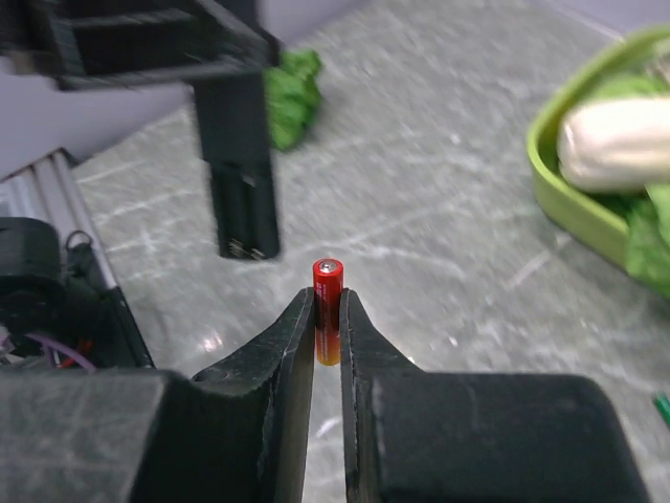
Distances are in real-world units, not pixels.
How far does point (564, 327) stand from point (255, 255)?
31.1 cm

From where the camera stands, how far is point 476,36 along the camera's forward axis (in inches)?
23.93

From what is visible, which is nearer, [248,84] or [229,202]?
[248,84]

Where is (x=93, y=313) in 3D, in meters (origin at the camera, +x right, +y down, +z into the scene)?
(-0.265, 0.069, 0.434)

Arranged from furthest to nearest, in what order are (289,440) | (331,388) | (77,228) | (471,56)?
(471,56)
(77,228)
(331,388)
(289,440)

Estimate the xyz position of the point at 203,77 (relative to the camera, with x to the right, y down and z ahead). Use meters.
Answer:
(-0.061, -0.075, 0.178)

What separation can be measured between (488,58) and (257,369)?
622 mm

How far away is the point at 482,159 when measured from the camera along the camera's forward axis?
49.4 cm

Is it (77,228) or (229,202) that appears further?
(77,228)

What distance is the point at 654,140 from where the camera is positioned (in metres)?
0.309

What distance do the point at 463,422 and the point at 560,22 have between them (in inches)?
28.81

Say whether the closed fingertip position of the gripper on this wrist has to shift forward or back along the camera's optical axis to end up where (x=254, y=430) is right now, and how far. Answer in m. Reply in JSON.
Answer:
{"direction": "back", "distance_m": 0.098}

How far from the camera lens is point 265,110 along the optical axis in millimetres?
190

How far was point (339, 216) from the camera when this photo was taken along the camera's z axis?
48.2cm

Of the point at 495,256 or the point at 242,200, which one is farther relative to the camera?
the point at 495,256

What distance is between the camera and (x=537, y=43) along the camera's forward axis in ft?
1.910

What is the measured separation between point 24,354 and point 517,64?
2.298ft

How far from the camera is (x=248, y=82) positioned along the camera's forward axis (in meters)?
0.186

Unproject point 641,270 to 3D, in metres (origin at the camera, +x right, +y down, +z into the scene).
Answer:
(0.225, 0.016, 0.307)

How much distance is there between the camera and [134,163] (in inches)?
22.69

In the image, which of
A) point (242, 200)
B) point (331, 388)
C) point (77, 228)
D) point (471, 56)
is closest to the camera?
point (242, 200)

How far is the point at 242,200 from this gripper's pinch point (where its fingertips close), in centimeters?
8.6

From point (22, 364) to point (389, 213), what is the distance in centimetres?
42.9

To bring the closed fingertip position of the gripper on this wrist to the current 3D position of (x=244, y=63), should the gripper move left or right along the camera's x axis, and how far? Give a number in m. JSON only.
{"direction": "left", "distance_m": 0.037}

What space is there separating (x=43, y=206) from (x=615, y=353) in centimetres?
69.7

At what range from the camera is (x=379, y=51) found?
2.038 feet

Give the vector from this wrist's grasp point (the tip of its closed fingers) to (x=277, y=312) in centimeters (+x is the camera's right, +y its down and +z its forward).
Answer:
(-6.3, 4.8, 28.4)
